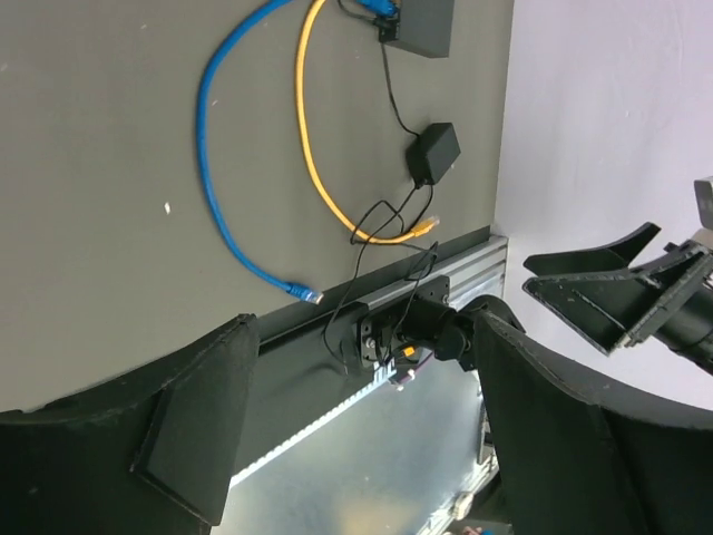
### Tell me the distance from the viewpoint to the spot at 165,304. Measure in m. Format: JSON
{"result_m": 0.346}

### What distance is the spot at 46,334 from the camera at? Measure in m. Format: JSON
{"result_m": 0.288}

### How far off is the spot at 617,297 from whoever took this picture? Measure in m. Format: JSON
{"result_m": 0.324}

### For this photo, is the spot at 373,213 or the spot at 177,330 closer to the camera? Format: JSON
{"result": "spot at 177,330"}

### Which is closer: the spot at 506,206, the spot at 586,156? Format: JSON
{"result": "spot at 586,156"}

